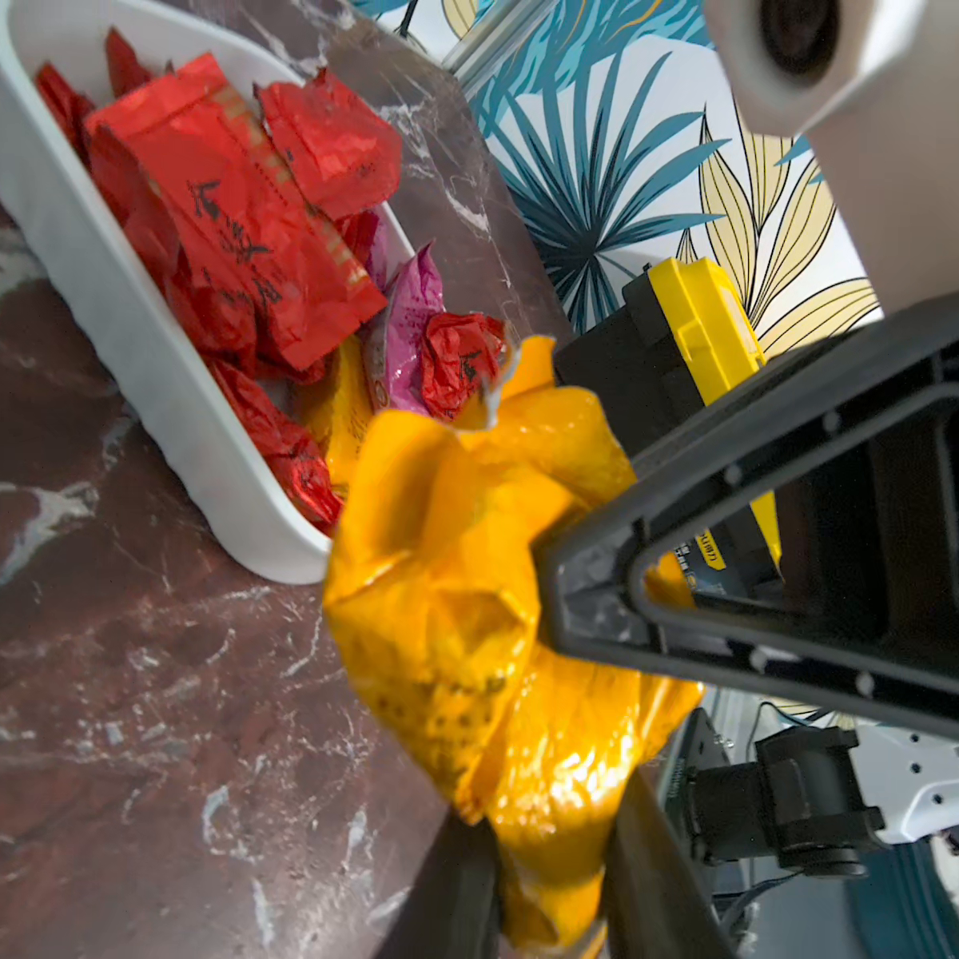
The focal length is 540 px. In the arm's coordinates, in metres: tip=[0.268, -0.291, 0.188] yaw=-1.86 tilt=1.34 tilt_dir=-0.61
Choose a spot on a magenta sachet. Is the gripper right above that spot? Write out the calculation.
Magenta sachet: at (403, 332)
Spot straight below the gripper: (130, 868)
Gap right in the picture ≈ 0.000 m
Gap up in the picture ≈ 0.204 m
Picture right, in the arm's axes = (cos(yaw), sin(yaw)) = (cos(-1.86), sin(-1.86)) = (-0.285, -0.958)
Picture up, in the arm's axes = (-sin(yaw), cos(yaw)) = (0.958, -0.285)
Move = gap right × picture right + gap up × picture up = 0.000 × (-0.285, -0.958) + 0.204 × (0.958, -0.285) = (0.195, -0.058) m
Goal = tip + move = (0.268, -0.291) + (0.195, -0.058) = (0.463, -0.349) m
Distance to move = √(0.195² + (-0.058)²) = 0.203 m
Lined up (within 0.02 m)? 0.203 ≥ 0.02, so no
